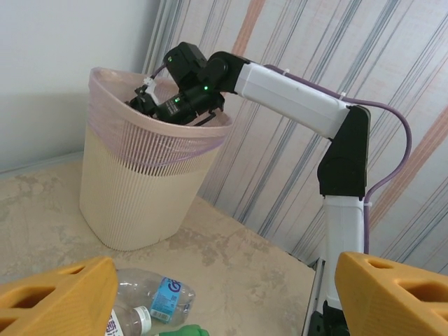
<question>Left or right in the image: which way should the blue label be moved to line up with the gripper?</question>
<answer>Right</answer>
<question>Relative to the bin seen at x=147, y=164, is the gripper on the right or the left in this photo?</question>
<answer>Right</answer>
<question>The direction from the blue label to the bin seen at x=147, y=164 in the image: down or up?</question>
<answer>Up</answer>
